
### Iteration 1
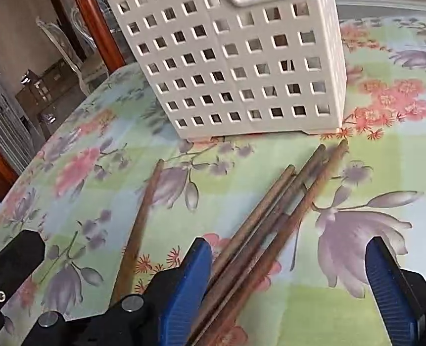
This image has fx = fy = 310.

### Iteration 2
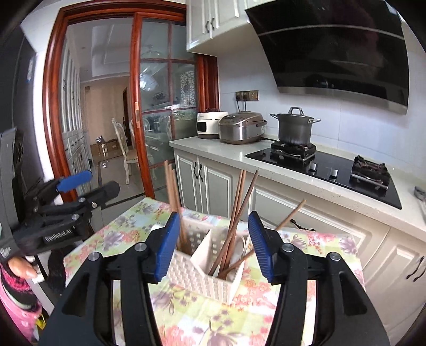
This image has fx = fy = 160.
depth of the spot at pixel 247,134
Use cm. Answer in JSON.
{"answer_cm": 107.2}

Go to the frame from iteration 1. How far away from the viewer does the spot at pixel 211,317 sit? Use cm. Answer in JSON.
{"answer_cm": 14.8}

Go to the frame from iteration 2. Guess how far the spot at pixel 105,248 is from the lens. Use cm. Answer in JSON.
{"answer_cm": 38.3}

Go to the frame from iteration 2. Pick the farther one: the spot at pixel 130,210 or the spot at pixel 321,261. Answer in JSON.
{"answer": "spot at pixel 130,210"}

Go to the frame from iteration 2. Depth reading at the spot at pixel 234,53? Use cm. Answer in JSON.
{"answer_cm": 121.5}

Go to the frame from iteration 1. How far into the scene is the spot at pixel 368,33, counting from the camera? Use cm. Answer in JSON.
{"answer_cm": 31.2}

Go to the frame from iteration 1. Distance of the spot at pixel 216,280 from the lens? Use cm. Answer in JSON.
{"answer_cm": 16.2}

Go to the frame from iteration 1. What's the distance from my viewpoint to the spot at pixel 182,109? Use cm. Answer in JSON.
{"answer_cm": 24.5}

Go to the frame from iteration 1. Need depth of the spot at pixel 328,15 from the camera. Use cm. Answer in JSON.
{"answer_cm": 16.0}

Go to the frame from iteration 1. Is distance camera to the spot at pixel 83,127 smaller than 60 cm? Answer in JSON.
{"answer": true}

